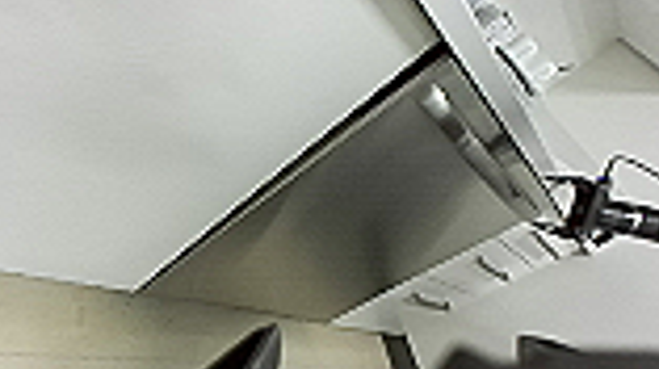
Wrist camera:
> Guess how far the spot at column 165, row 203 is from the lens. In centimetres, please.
~61.4 centimetres
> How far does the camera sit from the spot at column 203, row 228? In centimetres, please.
~68.6 centimetres
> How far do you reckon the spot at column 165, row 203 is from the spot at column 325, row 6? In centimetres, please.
~39.6 centimetres
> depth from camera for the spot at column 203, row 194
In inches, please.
~24.2 inches
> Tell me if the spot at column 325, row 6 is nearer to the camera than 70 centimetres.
yes
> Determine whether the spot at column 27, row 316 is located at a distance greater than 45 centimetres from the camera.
yes
